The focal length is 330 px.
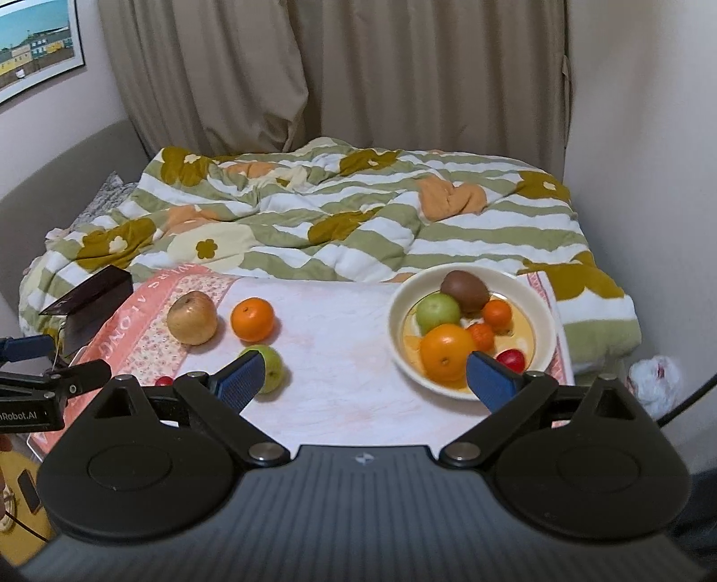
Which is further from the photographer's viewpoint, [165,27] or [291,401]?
[165,27]

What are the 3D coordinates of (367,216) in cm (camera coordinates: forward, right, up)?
(94.4, 1.3, 17.0)

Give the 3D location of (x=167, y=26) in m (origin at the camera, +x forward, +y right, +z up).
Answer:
(1.038, -0.920, 1.175)

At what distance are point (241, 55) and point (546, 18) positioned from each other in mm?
1271

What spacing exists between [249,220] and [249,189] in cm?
15.0

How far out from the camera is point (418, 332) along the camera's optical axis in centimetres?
39.0

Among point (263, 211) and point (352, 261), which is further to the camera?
point (263, 211)

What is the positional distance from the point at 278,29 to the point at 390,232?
991 mm

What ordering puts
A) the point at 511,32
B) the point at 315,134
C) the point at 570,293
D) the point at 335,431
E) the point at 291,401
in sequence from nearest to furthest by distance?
the point at 335,431
the point at 291,401
the point at 570,293
the point at 511,32
the point at 315,134

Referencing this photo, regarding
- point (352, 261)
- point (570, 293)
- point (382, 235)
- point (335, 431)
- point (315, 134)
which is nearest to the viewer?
point (335, 431)

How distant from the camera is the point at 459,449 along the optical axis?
0.189 ft

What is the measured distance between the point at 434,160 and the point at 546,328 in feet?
3.267

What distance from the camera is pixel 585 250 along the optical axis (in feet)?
2.300

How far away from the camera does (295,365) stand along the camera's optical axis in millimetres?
376

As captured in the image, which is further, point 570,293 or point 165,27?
point 165,27

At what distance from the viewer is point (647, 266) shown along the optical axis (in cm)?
63.9

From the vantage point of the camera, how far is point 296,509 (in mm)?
42

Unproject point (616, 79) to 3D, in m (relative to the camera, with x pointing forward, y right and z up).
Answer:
(0.646, 0.759, 0.589)

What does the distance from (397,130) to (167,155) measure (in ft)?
3.284

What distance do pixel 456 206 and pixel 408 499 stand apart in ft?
3.127

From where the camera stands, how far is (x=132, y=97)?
1.267m

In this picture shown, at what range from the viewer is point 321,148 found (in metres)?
1.300

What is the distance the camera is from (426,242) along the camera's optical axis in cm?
85.7
